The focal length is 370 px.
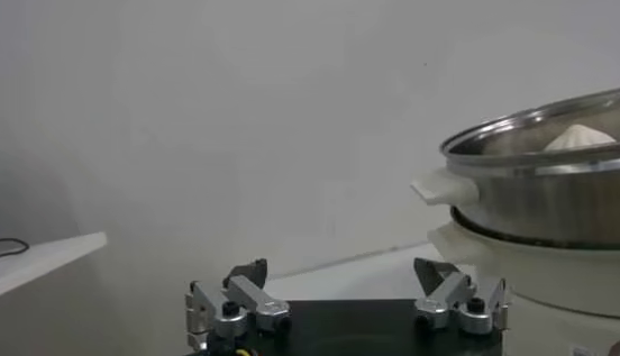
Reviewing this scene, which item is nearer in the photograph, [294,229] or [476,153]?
[476,153]

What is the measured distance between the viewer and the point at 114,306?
31.39 inches

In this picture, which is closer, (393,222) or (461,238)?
(461,238)

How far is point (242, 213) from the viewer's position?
0.731 meters

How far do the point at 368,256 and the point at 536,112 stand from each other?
0.391 m

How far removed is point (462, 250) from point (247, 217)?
47.7cm

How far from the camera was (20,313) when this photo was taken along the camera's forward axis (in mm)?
820

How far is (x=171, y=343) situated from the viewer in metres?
0.805

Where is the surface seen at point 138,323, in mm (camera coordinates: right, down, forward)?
(-368, 314, 801)

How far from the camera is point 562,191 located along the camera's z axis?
0.810 ft

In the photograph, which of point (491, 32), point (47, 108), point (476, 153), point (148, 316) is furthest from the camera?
point (148, 316)

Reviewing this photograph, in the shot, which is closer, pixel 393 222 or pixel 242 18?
pixel 242 18

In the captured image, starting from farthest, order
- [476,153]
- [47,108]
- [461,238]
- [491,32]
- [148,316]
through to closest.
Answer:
[148,316] → [47,108] → [491,32] → [476,153] → [461,238]

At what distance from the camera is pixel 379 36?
0.645m

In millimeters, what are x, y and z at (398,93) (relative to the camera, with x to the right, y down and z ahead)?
(160, -152, 662)

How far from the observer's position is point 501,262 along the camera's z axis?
30.9 cm

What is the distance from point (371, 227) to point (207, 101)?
1.286ft

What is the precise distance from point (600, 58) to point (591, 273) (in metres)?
0.552

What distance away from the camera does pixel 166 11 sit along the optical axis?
666 millimetres

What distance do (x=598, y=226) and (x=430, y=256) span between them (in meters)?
0.423

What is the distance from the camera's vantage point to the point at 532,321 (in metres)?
0.295

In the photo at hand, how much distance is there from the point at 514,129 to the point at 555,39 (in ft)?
0.944

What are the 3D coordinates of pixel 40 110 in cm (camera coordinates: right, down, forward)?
(-51.8, -13.0, 72.2)
